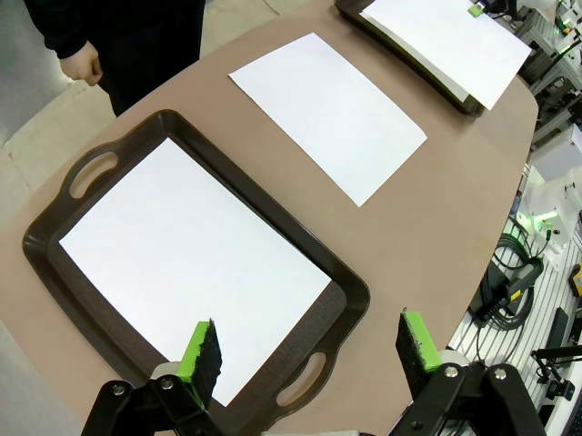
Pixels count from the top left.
Tell me the depth offset from pixel x=174, y=371 to pixel x=19, y=122.
Answer:
114.8 centimetres
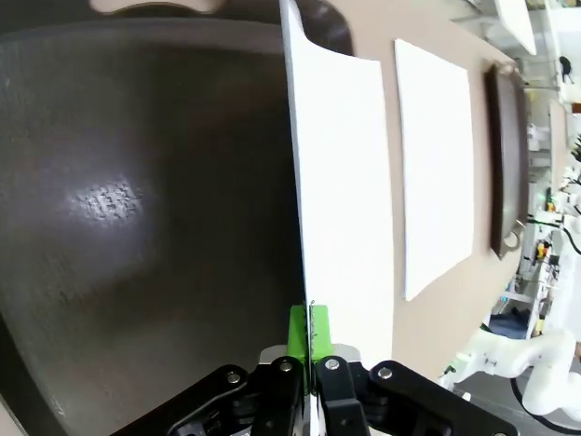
Tell me the depth offset from pixel x=402, y=251 to pixel x=479, y=350.
Answer:
44.2 centimetres
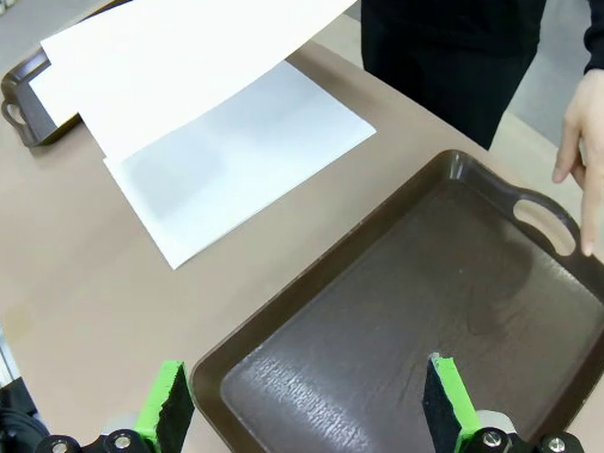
Tell me the depth offset from pixel x=545, y=452 to pixel x=312, y=197.
Answer:
40.5 centimetres
